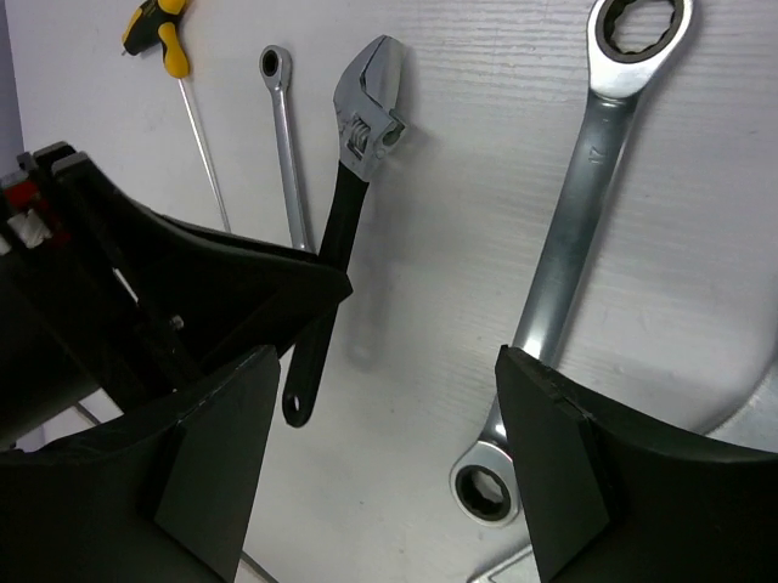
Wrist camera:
Query: From the camera's spot, on which side of the yellow-black T-handle driver seen at (154, 21) should I tell someone to look for the spanner seen at (276, 60), left or right? Format: JSON
Result: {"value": "right"}
Query: To crop away whatever lies beyond the spanner seen at (276, 60), on the side opposite the yellow-black T-handle driver seen at (154, 21), which edge of the image would you trim, left or right? Format: JSON
Result: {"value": "right"}
